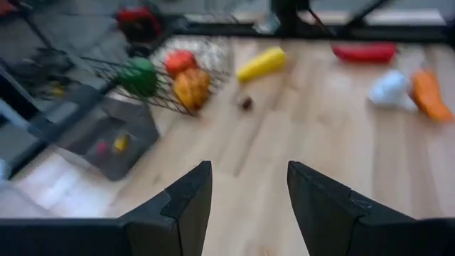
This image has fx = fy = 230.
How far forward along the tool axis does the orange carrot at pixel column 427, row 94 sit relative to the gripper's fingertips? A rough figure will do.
27 centimetres
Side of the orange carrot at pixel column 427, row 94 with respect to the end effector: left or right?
right
